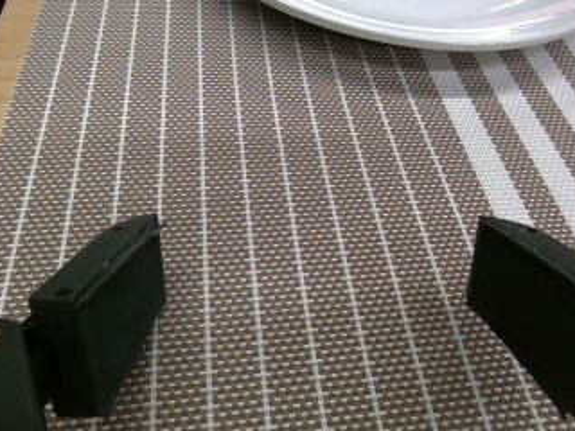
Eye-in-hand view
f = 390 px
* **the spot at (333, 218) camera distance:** 116 millimetres
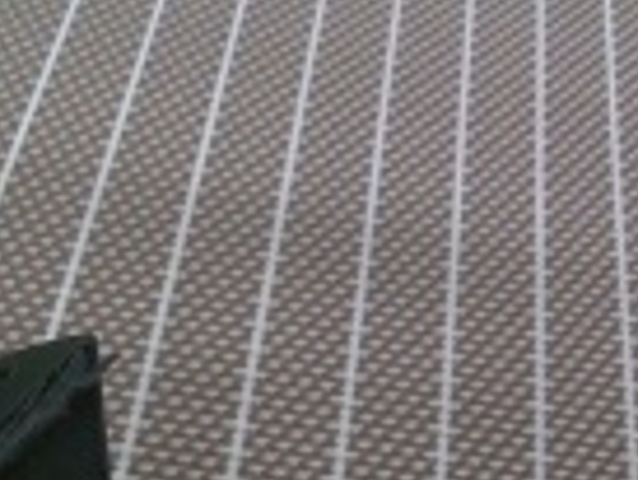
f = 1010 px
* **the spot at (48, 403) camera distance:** 82 millimetres
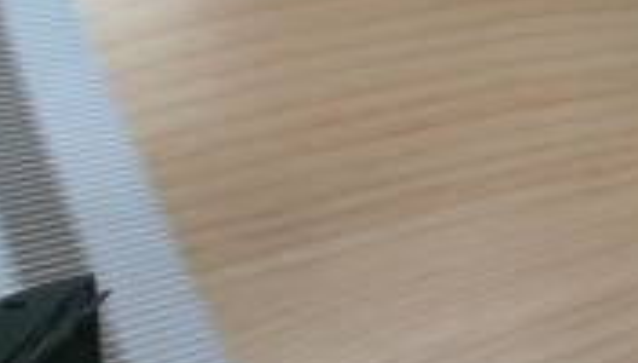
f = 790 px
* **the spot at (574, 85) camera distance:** 188 millimetres
